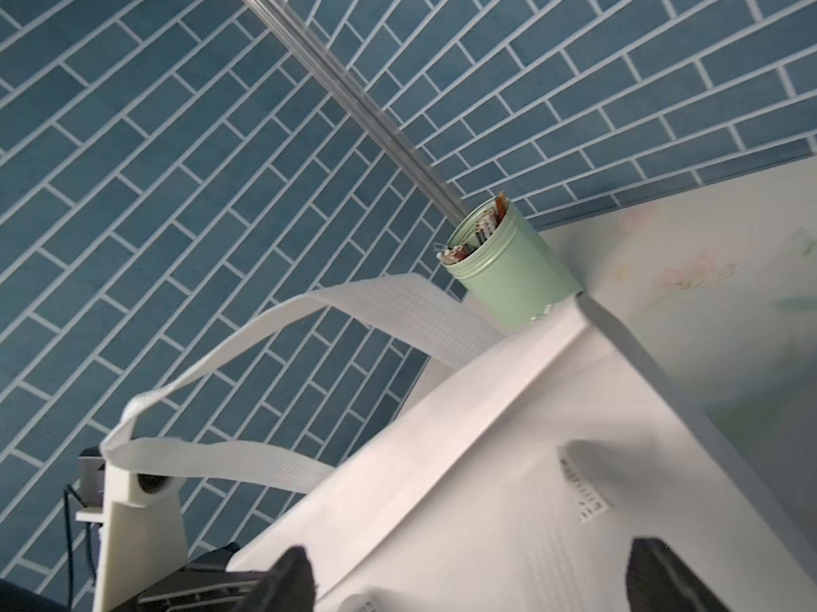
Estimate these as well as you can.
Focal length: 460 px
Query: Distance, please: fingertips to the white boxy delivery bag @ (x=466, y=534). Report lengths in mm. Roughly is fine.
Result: 97 millimetres
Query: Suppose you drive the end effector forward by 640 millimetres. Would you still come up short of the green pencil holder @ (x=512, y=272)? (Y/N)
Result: N
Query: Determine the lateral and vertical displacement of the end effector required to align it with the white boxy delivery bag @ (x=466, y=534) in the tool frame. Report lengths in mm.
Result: right: 1 millimetre, down: 74 millimetres
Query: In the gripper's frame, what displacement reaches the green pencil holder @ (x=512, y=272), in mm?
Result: right: 54 millimetres, down: 119 millimetres and forward: 418 millimetres
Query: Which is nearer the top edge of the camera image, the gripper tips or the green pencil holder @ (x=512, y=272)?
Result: the green pencil holder @ (x=512, y=272)
